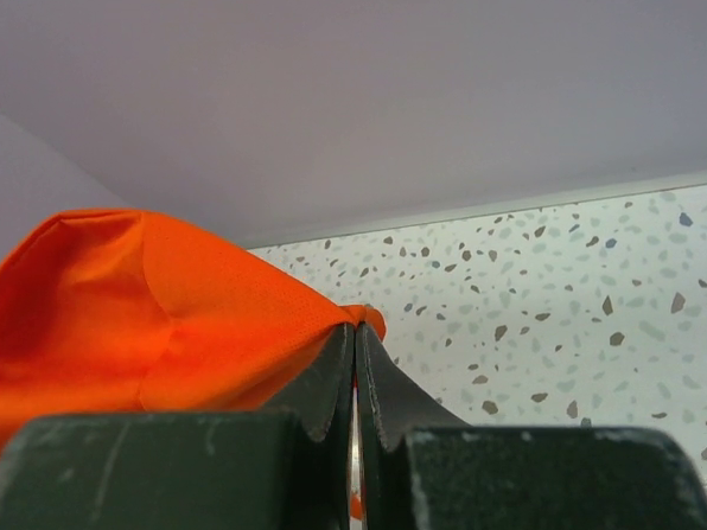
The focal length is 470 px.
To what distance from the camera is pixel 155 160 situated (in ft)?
2.725

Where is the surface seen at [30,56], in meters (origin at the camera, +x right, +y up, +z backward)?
(-0.456, 0.295, -0.664)

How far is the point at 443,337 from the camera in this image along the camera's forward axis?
2.188ft

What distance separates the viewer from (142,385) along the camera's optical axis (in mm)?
192

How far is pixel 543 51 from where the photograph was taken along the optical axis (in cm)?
51.2

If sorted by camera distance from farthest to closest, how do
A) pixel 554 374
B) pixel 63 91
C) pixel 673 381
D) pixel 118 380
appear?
pixel 63 91 > pixel 554 374 > pixel 673 381 > pixel 118 380

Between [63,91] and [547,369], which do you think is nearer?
[547,369]

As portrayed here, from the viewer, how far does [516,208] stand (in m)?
0.713

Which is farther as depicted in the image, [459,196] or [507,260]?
[459,196]

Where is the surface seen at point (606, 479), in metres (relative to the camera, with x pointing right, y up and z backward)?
(0.017, -0.014, -0.030)

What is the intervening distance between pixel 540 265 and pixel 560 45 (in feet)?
0.923

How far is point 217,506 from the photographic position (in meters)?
0.030

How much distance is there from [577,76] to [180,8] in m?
0.466

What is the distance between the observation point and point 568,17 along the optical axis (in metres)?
0.474

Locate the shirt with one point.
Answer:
(148, 305)

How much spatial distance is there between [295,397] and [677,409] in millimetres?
557

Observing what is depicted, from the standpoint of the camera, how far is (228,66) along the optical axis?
0.613m

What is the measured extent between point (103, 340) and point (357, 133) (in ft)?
1.739
